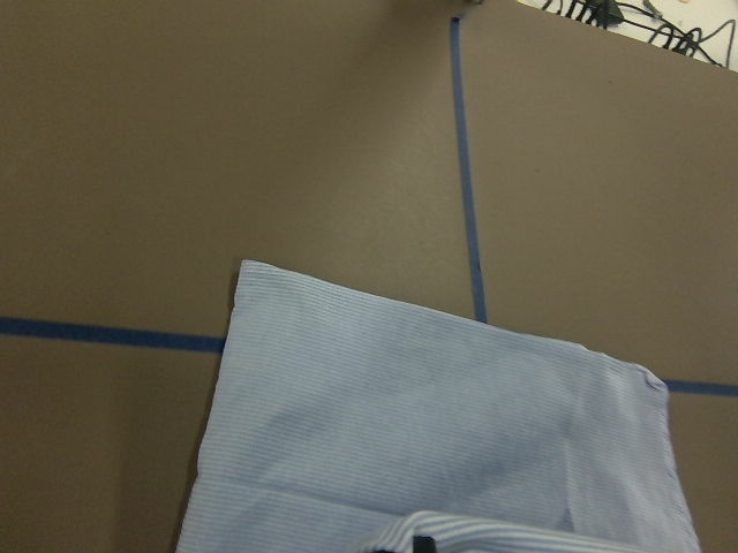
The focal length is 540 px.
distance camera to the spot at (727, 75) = 56 cm
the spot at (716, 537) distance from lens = 35 cm
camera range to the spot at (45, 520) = 26 cm
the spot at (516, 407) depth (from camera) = 34 cm
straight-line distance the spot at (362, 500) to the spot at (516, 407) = 12 cm
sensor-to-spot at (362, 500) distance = 30 cm
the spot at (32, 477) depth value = 27 cm
